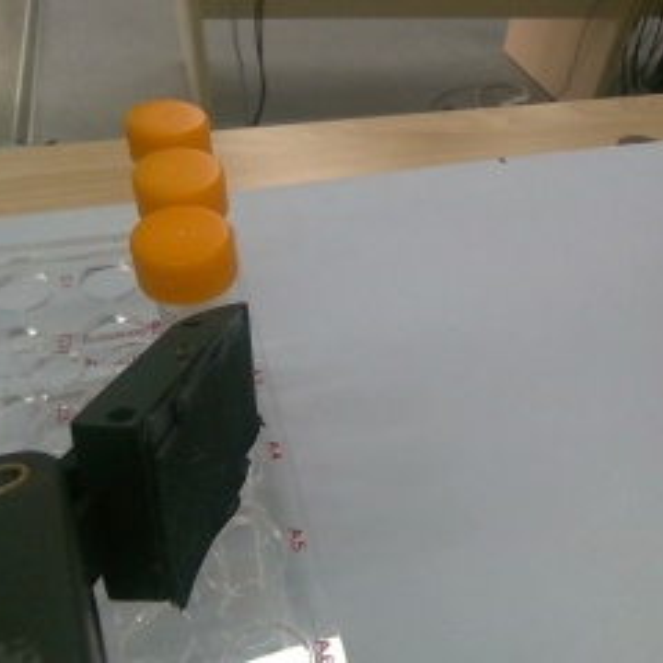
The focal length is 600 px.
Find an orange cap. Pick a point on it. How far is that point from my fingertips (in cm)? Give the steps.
Where the fingertips would meet: pixel (461, 342), depth: about 11.2 cm
Orange cap: pixel (183, 238), depth: about 12.3 cm
Ahead = object depth - fingertip depth = 12.3 - 11.2 = 1.1 cm
Right of the fingertips: about -5.6 cm
Down from the fingertips: about -2.1 cm
Total distance = sqrt(ahead^2 + right^2 + down^2) = sqrt(1.1^2 + (-5.6)^2 + (-2.1)^2) = 6.1 cm
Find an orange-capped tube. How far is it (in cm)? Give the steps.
Pixel: (178, 175)
Opposite edges: (133, 184), (224, 181)
Span in pixels = sqrt((224 - 133)^2 + (184 - 181)^2) = 91 px
Real span: about 2.0 cm
Depth = focal length * real span / span in pixels = 600 * 2.0 / 91 = 13.2 cm
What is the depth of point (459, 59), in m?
2.153
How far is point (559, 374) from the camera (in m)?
0.273
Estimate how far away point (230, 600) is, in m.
0.172
